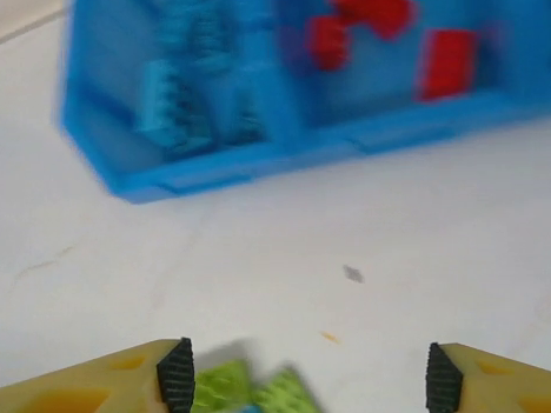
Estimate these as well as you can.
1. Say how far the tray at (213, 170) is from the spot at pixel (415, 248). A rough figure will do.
155 millimetres
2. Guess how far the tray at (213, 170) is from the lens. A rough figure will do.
340 millimetres
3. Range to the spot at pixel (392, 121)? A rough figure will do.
297 millimetres
